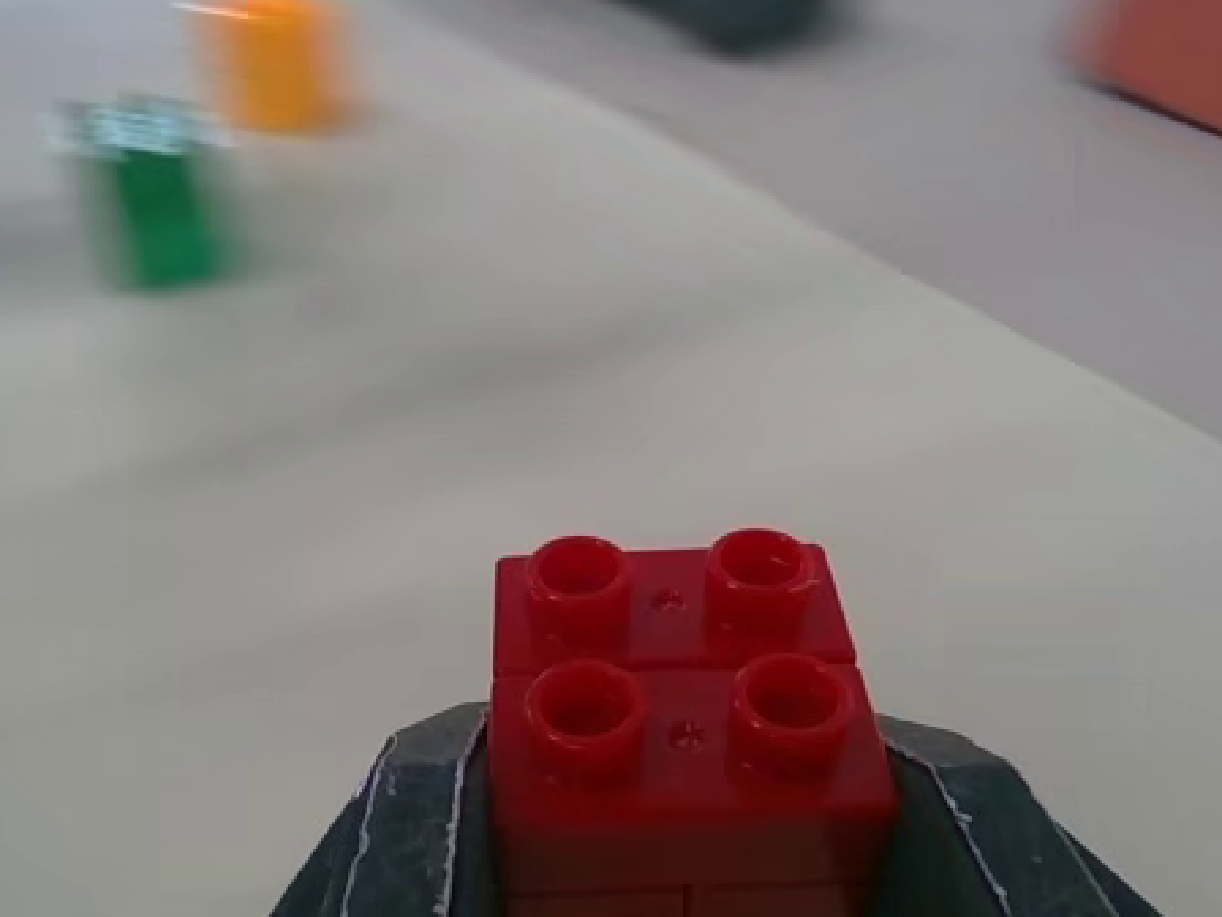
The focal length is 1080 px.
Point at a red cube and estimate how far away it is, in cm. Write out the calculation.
Pixel: (681, 787)
Edge pixels: (495, 799), (894, 782)
Apparent span = √((894 - 495)² + (799 - 782)²) = 399 px
True span ≈ 2.9 cm
Depth = focal length × true span / apparent span = 1080 × 2.9 / 399 = 7.8 cm
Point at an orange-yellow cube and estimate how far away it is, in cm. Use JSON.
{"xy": [278, 53], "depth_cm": 35.1}
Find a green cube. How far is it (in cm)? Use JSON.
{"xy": [156, 205], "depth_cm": 27.2}
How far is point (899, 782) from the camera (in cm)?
8.0
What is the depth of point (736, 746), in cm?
8.0
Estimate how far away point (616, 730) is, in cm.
7.7
